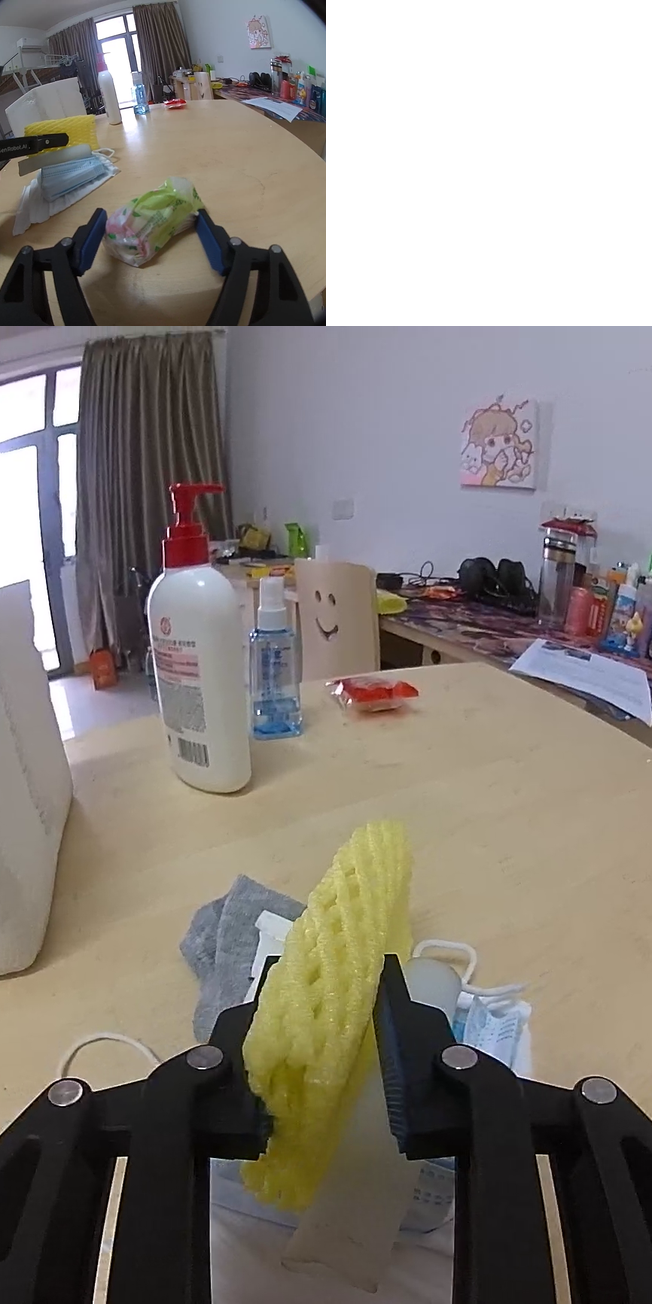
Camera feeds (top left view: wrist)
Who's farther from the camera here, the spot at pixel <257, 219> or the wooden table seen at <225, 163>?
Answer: wooden table seen at <225, 163>
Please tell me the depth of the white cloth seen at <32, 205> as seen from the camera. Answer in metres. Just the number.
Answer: 0.148
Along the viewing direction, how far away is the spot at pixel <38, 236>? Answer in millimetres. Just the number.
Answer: 110
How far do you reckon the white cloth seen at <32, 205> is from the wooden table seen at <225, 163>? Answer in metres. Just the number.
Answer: 0.268
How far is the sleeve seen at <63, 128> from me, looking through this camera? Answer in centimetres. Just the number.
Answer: 17.1
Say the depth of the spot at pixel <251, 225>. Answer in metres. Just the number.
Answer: 0.109
